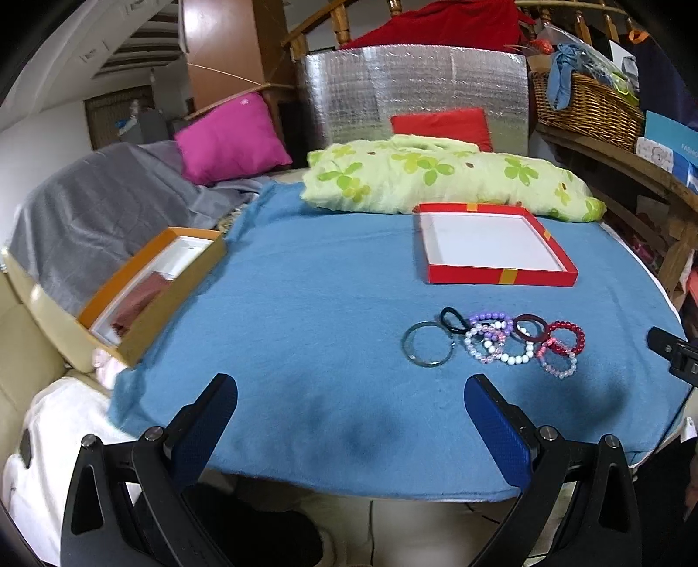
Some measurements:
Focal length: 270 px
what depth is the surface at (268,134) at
79.0 centimetres.
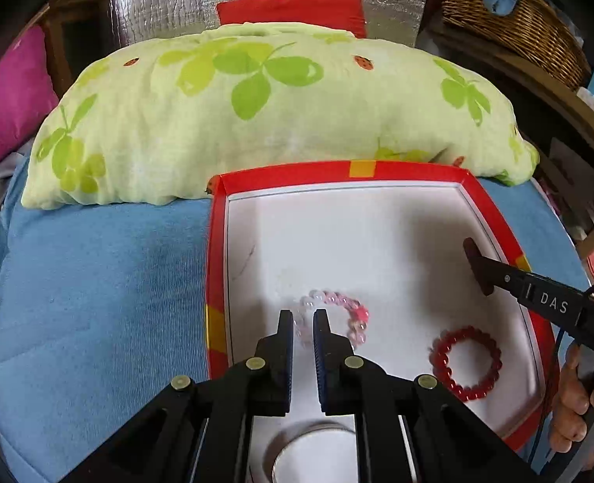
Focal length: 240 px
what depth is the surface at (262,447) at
9.8 centimetres.
